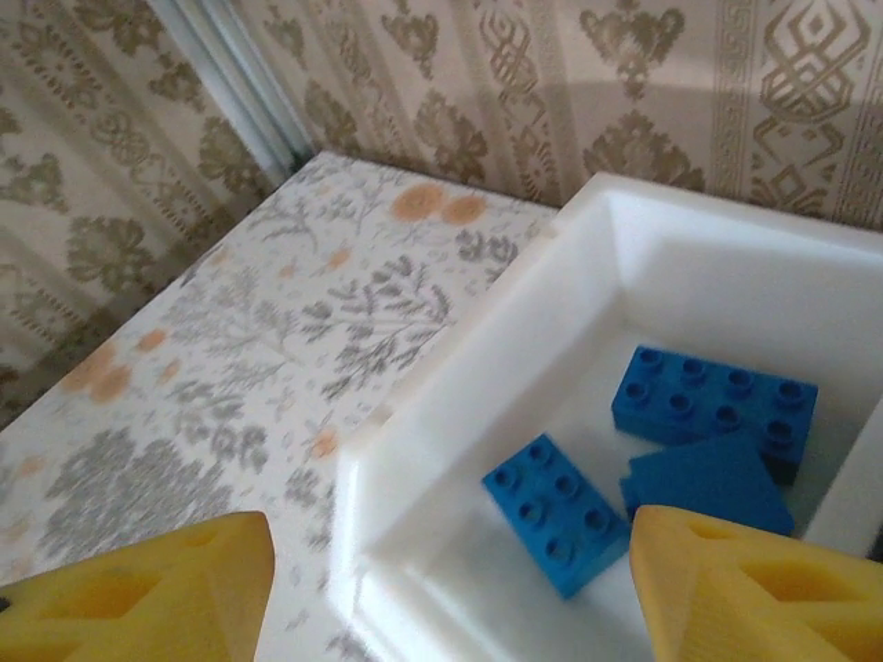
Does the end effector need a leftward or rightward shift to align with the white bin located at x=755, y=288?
That's right.
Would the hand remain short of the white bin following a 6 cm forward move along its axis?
yes
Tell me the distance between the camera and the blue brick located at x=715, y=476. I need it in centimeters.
16.7 cm or so.
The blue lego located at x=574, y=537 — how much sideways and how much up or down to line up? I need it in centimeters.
That's 4.3 cm right and 6.8 cm down.
